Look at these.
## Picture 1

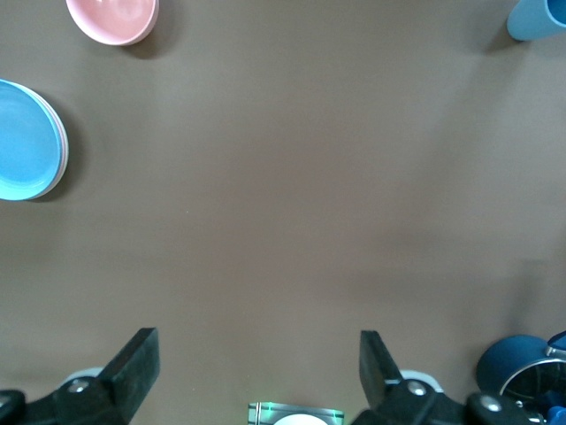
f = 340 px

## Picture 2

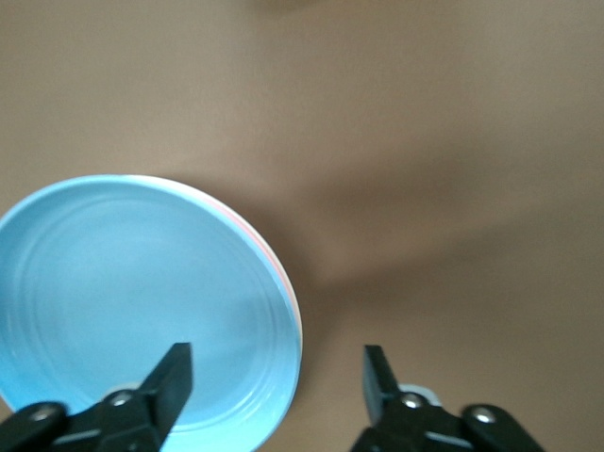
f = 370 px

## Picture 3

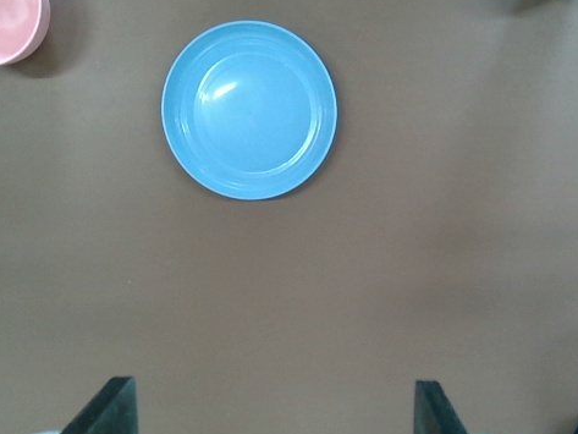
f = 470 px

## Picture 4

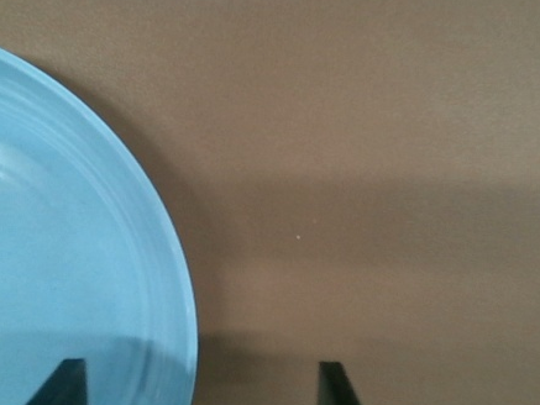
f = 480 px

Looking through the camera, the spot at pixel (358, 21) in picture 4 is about 17 centimeters away.
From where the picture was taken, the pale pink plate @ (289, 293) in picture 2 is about 22 centimeters away.
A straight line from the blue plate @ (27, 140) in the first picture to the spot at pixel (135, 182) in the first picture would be 20 centimeters long.
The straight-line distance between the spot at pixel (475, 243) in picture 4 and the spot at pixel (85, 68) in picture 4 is 15 centimeters.
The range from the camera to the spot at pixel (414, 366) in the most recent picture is 19 centimeters.
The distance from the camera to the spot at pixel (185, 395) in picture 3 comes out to 63 centimeters.
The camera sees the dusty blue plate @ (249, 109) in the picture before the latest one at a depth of 56 centimeters.
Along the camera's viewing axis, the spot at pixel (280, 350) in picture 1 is 67 centimeters out.
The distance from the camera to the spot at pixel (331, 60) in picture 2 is 21 centimeters.
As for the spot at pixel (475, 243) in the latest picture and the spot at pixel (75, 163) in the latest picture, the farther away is the spot at pixel (475, 243) in the latest picture.
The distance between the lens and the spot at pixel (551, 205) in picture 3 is 56 centimeters.
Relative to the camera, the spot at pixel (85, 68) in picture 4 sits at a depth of 16 centimeters.
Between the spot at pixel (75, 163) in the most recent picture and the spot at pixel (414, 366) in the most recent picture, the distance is 15 centimeters.
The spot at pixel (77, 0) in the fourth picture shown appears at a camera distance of 16 centimeters.
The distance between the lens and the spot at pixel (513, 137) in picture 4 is 18 centimeters.
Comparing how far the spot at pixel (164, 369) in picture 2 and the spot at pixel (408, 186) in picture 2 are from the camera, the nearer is the spot at pixel (164, 369) in picture 2.
